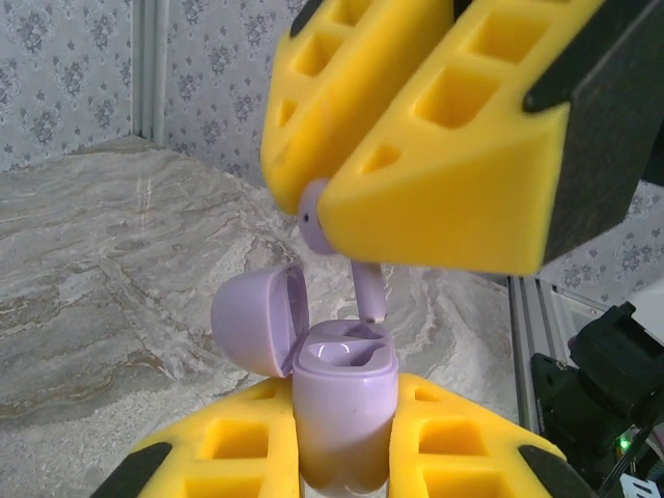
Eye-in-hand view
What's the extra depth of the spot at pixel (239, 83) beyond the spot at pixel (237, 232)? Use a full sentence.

The distance from the camera to the spot at pixel (239, 83) exceeds that to the spot at pixel (237, 232) by 151 mm.

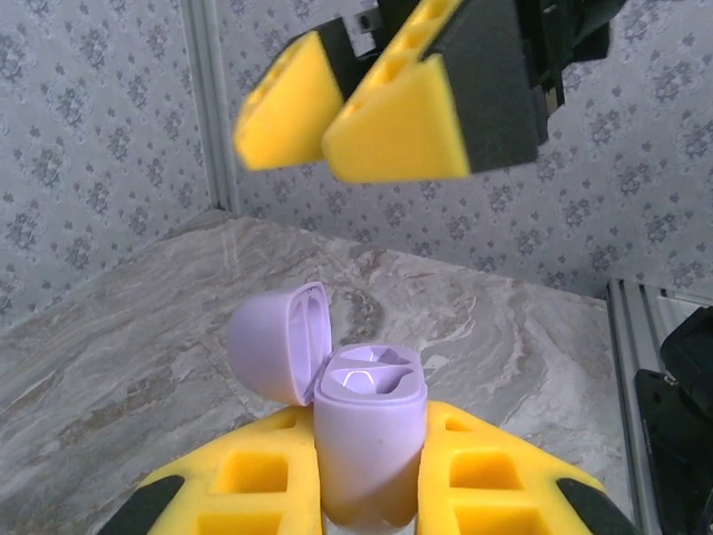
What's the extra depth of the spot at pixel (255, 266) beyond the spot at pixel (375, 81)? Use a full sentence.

The distance from the camera to the spot at pixel (255, 266) exceeds that to the spot at pixel (375, 81) by 577 mm.

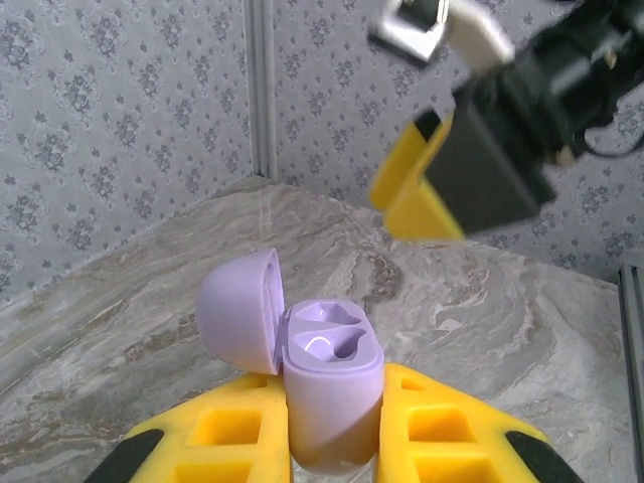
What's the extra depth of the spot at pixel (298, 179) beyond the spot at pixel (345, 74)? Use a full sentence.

The distance from the camera to the spot at pixel (298, 179) exceeds that to the spot at pixel (345, 74) by 171 mm.

